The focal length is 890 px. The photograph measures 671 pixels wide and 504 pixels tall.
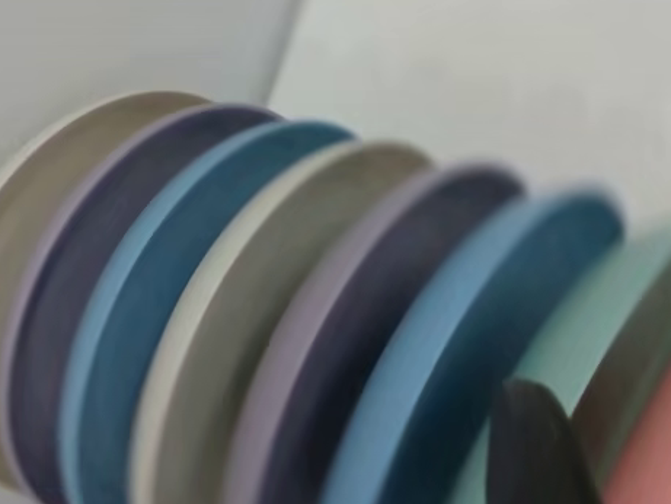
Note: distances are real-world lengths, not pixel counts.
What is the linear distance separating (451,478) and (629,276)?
2.98 inches

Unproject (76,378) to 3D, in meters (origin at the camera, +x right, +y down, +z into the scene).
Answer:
(-0.082, 0.040, 0.282)

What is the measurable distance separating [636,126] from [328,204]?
211mm

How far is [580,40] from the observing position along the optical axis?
1.524ft

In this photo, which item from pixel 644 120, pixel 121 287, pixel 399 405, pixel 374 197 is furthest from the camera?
pixel 644 120

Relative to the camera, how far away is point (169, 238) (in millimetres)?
288

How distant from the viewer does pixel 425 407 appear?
24.1cm

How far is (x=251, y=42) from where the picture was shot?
1.705ft

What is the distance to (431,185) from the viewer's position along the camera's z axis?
0.944 ft

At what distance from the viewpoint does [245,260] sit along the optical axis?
0.28 metres

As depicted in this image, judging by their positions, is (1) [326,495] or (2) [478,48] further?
(2) [478,48]

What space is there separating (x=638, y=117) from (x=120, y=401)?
292mm

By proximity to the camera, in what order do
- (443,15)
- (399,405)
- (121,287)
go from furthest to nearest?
(443,15)
(121,287)
(399,405)

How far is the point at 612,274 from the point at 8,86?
10.87 inches

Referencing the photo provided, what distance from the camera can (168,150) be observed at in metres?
0.32

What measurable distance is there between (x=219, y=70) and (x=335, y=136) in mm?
187

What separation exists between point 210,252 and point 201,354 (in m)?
0.04

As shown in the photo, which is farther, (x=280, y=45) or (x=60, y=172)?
(x=280, y=45)

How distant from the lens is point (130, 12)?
1.460ft

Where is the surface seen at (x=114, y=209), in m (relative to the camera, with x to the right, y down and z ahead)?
(-0.077, -0.015, 0.310)

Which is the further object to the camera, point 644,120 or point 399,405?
point 644,120

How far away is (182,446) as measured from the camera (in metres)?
0.27

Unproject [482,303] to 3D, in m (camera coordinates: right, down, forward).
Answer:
(0.042, 0.015, 0.252)
